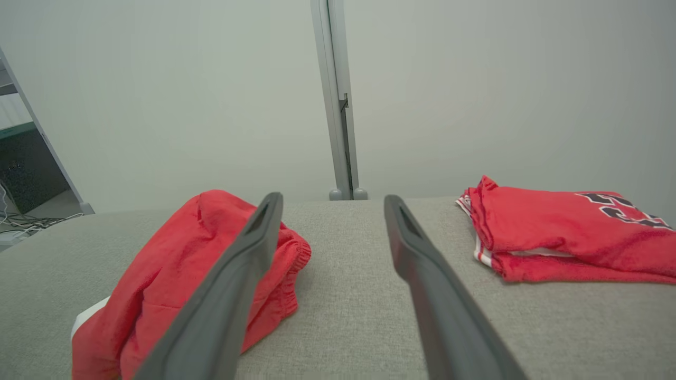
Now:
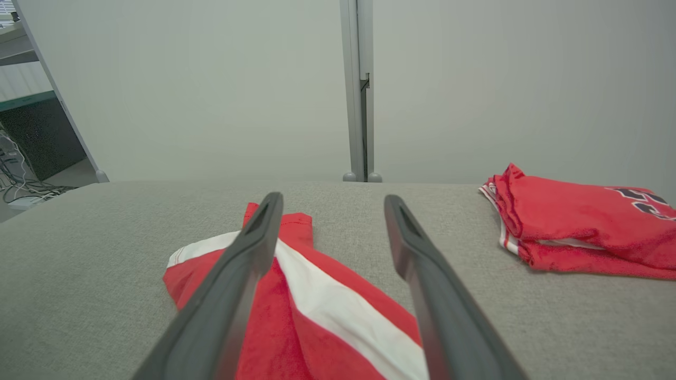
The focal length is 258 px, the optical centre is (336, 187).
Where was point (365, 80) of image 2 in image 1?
[344, 100]
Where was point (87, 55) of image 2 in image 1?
[67, 87]
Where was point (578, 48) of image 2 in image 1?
[542, 60]
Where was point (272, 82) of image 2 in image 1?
[253, 106]
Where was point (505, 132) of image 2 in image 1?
[481, 142]
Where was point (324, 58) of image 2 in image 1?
[302, 81]
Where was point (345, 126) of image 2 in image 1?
[327, 145]
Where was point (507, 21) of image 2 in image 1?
[473, 39]
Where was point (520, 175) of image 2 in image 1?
[493, 186]
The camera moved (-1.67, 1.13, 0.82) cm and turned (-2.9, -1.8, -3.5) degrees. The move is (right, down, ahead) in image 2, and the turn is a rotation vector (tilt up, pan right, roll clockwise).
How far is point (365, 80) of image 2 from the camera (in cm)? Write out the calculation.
Same point in image 1: (344, 100)
Lens distortion: small
Corrected for the turn = (344, 100) rotated by (2.9, 1.8, 3.5) degrees = (358, 86)
Disparity in x = 358 − 365 = -7 px, too small to triangulate
Estimated depth ≈ 61.1 cm
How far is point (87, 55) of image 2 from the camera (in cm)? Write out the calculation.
Same point in image 1: (67, 87)
Lens distortion: too large to triangulate
Estimated depth ≈ 72.4 cm
